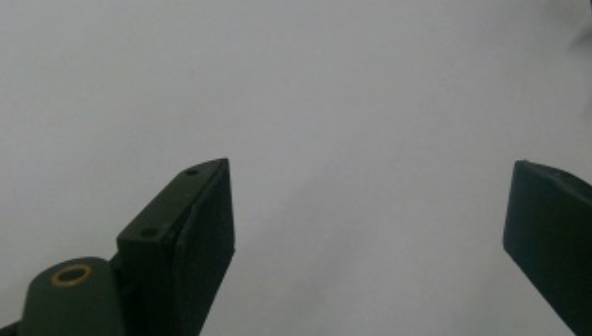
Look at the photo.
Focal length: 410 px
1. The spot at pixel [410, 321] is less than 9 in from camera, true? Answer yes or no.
Yes.
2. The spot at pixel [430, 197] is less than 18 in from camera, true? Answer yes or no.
Yes.
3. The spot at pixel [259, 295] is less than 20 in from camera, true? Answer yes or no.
Yes.
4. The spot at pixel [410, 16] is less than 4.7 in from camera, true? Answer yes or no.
No.
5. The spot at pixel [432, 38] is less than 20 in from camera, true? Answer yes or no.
Yes.
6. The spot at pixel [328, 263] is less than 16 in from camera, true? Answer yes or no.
Yes.
